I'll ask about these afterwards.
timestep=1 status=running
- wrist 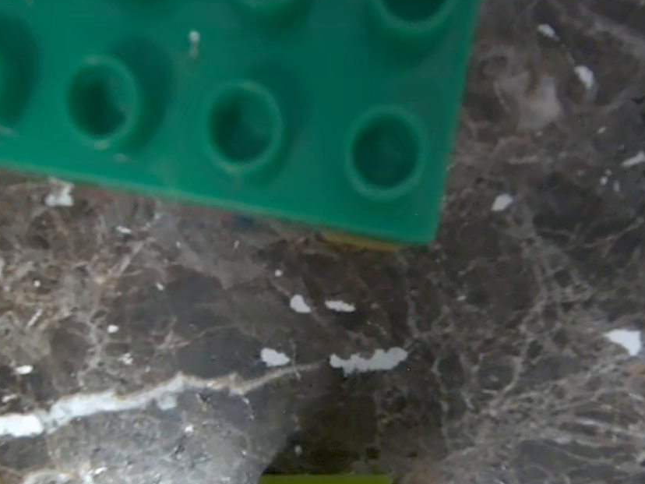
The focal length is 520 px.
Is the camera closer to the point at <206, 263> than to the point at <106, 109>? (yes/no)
No.
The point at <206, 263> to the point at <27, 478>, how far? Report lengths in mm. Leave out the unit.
68
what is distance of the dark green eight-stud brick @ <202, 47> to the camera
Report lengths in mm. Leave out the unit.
64
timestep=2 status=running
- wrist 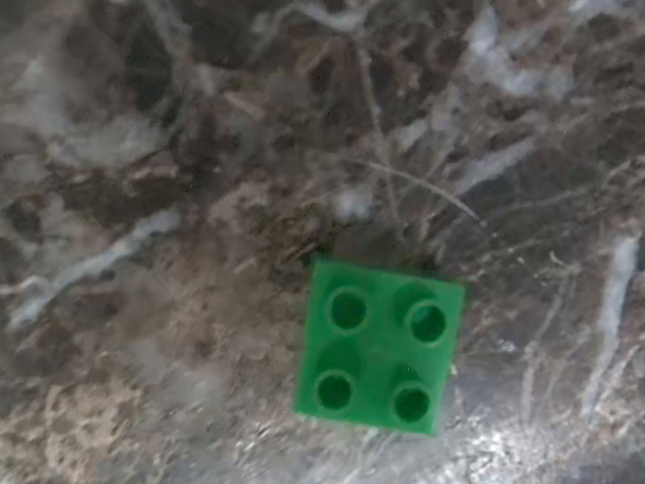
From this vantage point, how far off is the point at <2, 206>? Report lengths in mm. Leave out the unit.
122
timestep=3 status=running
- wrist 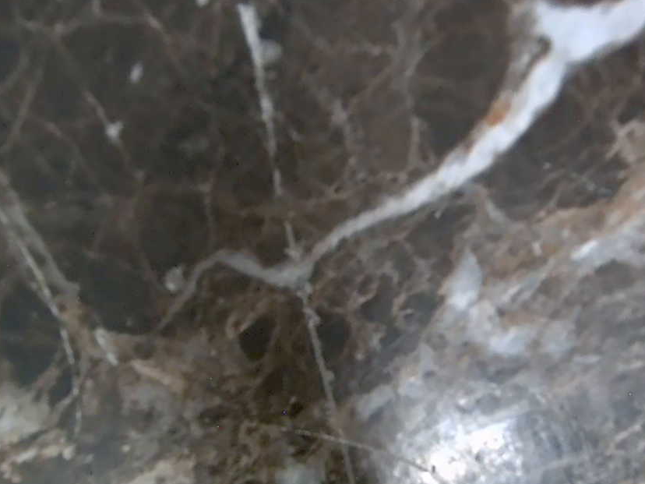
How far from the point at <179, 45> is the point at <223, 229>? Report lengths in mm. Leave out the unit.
26
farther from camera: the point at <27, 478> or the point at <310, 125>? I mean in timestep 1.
point at <27, 478>
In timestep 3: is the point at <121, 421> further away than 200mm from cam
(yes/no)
No.
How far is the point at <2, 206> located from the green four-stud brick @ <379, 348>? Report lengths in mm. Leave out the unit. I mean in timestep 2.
91
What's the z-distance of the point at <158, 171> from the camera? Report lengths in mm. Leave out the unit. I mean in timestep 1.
64
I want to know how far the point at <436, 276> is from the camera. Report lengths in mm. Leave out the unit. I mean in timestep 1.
121
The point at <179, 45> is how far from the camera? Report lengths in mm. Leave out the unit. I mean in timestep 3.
82
